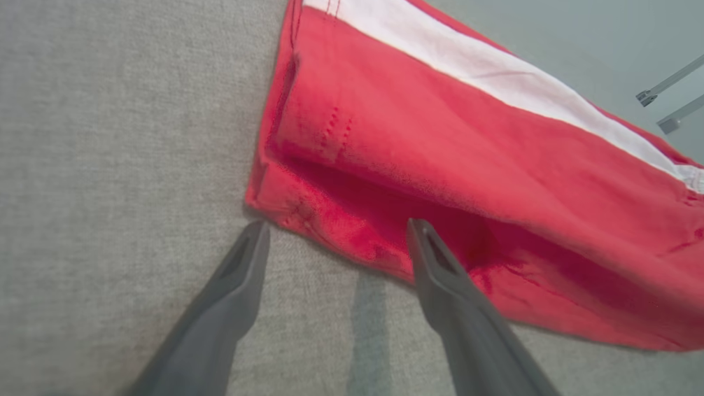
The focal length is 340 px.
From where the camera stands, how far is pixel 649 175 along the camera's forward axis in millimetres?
208

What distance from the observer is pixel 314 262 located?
112 mm

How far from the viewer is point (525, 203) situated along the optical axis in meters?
0.10

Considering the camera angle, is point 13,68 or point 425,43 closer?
point 13,68

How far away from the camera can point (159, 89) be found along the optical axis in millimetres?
112

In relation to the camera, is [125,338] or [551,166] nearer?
[125,338]

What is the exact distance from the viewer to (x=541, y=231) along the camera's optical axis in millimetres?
107

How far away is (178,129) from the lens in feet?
0.36

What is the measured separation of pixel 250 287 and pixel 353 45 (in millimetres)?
116

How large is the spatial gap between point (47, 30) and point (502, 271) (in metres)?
0.17

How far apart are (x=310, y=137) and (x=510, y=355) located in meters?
0.07

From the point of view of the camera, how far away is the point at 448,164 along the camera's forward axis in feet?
0.33

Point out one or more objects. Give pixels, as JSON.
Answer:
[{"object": "garment", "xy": [456, 141]}]

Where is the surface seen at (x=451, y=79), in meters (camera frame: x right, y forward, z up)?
(0.050, 0.175, 0.061)

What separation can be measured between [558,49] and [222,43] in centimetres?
40.8

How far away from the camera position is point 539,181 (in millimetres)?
163

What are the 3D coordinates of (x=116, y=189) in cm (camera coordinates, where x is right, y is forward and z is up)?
(-6.5, 9.3, 0.2)

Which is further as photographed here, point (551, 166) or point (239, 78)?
point (551, 166)
